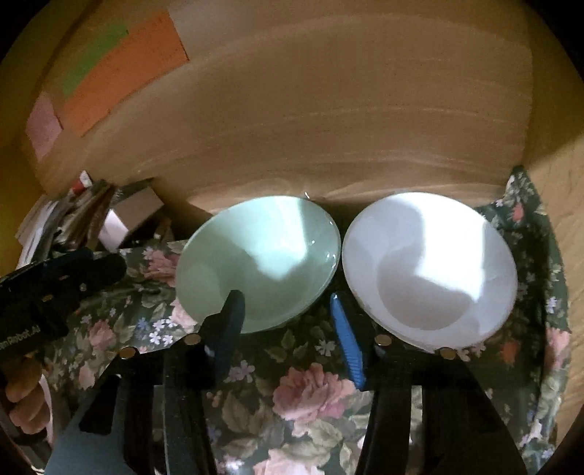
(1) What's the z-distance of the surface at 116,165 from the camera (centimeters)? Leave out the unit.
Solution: 21.8
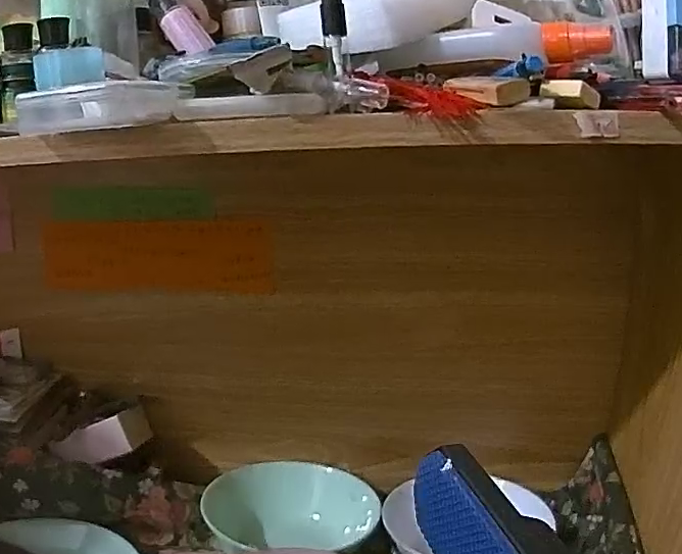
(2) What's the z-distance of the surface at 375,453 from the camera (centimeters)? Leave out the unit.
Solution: 55.6
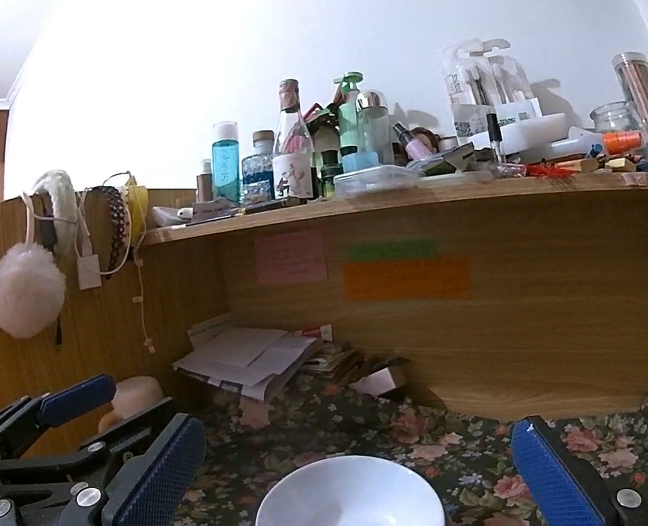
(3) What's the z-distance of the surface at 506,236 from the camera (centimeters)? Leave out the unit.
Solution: 47.4
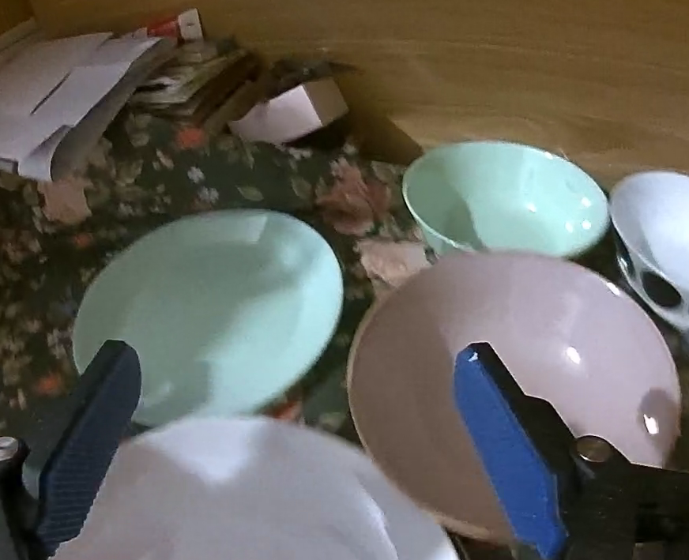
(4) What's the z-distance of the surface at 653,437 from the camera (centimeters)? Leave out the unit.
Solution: 17.5
